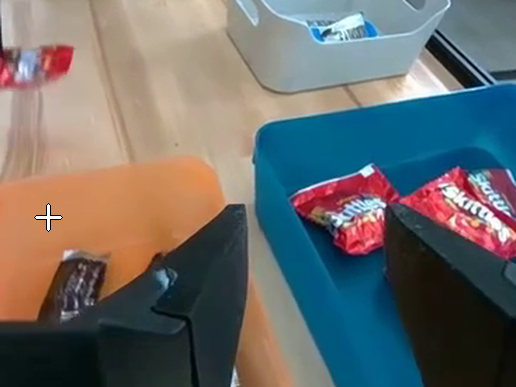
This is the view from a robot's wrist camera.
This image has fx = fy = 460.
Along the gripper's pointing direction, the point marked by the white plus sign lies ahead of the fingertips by 12.7 cm.
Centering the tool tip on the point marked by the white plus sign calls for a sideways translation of 14.2 cm left.
